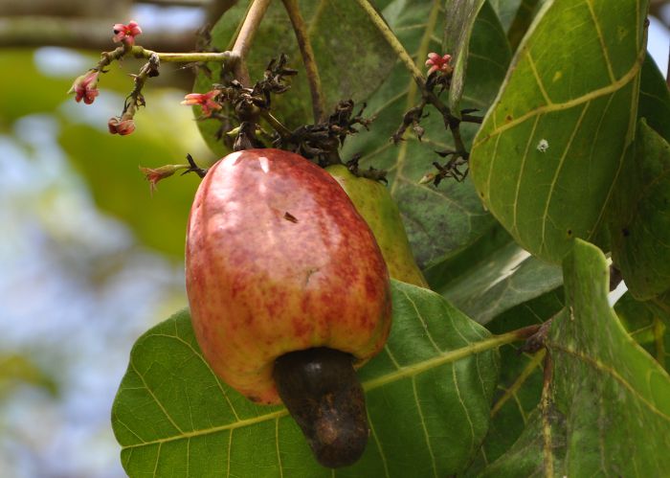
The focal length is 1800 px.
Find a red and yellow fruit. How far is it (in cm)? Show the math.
Position in the image: (286, 287)
Endpoints: (246, 152), (338, 463)
Size in the image = sqrt((338 - 246)^2 + (463 - 152)^2) = 324 px
Physical size ≈ 10.2 cm
Depth = focal length * physical size / size in the image = 1800 * 10.2 / 324 = 56.7 cm
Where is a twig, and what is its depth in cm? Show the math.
Position in the image: (185, 56)
Endpoints: (117, 49), (236, 58)
Size in the image = sqrt((236 - 117)^2 + (58 - 49)^2) = 119 px
Physical size ≈ 4.1 cm
Depth = focal length * physical size / size in the image = 1800 * 4.1 / 119 = 62.0 cm
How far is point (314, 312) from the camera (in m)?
0.558
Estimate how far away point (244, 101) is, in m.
0.614
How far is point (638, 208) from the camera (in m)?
0.626
